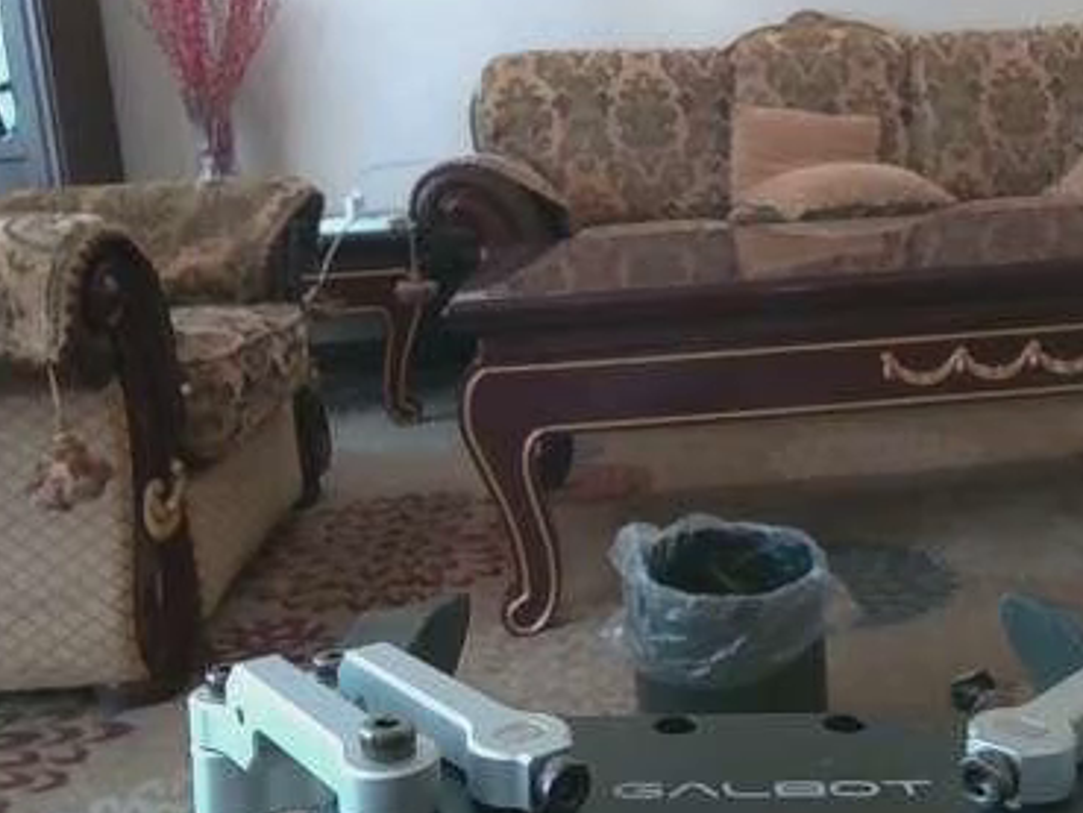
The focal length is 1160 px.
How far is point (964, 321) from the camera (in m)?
1.686
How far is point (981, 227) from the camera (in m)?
2.129
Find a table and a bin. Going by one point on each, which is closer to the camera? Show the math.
Table: pixel (993, 292), depth ≈ 166.3 cm
Bin: pixel (729, 614), depth ≈ 116.5 cm
Comparison: 116.5 < 166.3
Closer to the camera: bin
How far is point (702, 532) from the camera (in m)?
1.377
